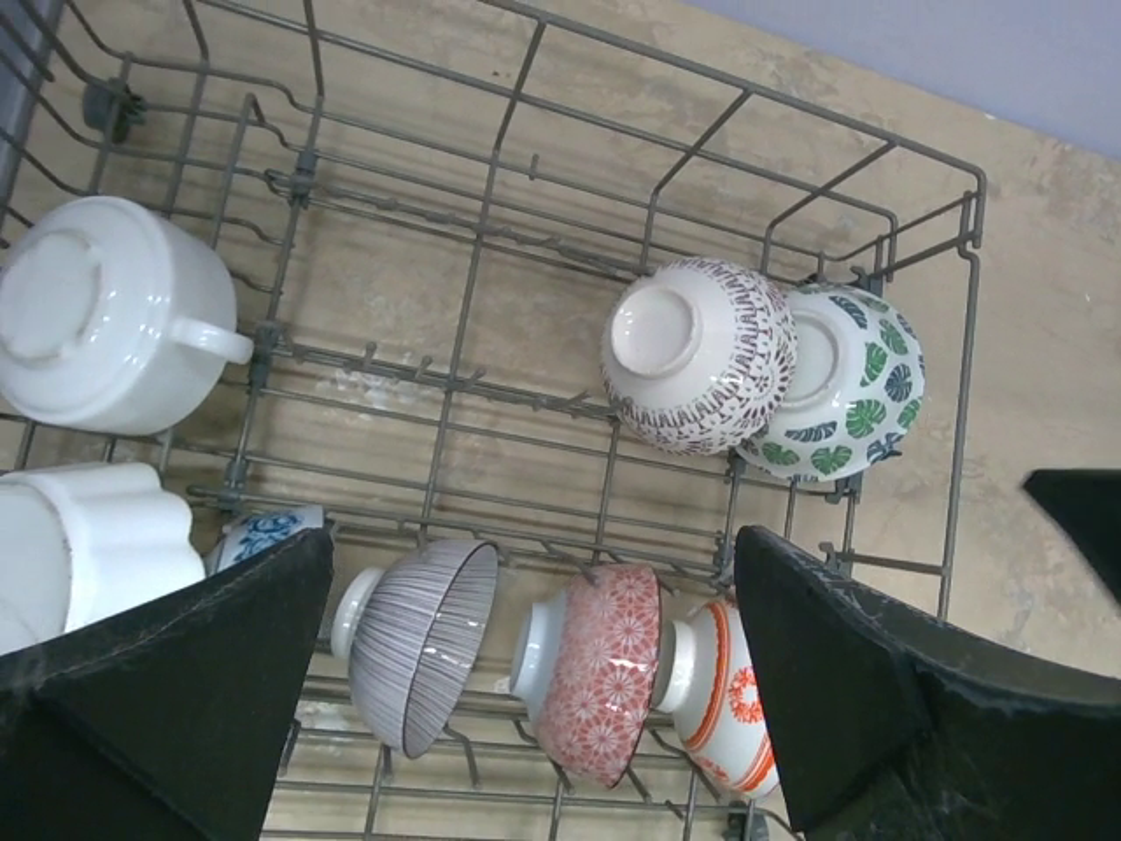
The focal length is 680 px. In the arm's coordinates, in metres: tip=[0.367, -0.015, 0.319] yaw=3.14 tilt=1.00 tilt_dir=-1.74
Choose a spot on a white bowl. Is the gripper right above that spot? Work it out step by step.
White bowl: at (697, 337)
Going straight down, the gripper lands at: (433, 530)
Error right in the image ≈ 0.115 m
Error up in the image ≈ 0.094 m
Image right, in the arm's axes = (cos(yaw), sin(yaw)) = (cos(3.14), sin(3.14)) = (-1.000, 0.002)
Image up, in the arm's axes = (-sin(yaw), cos(yaw)) = (-0.002, -1.000)
Move = error right * image right + error up * image up = 0.115 * (-1.000, 0.002) + 0.094 * (-0.002, -1.000) = (-0.115, -0.094) m
Goal = tip + move = (0.367, -0.015) + (-0.115, -0.094) = (0.252, -0.109) m
Distance to move = sqrt((-0.115)^2 + (-0.094)^2) = 0.149 m
Lined up (within 0.02 m)? 0.149 >= 0.02, so no
